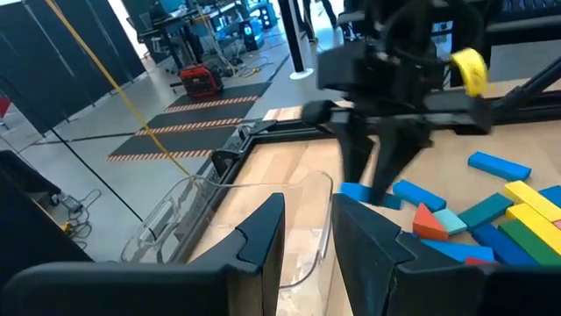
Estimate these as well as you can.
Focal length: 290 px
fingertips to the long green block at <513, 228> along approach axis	19.1 centimetres
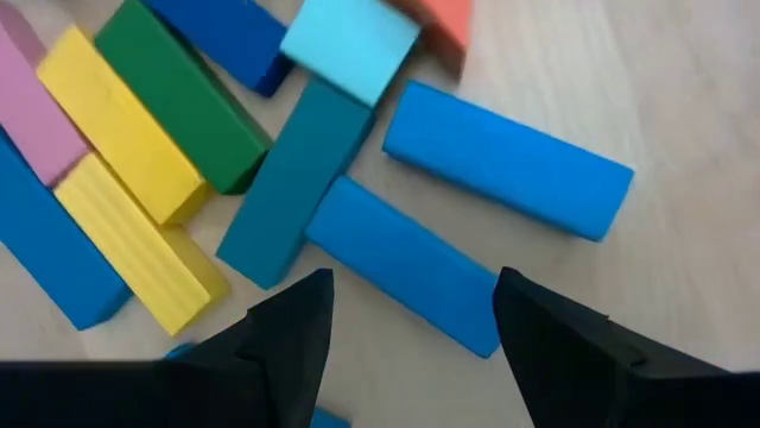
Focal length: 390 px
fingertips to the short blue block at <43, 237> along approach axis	4.1 centimetres
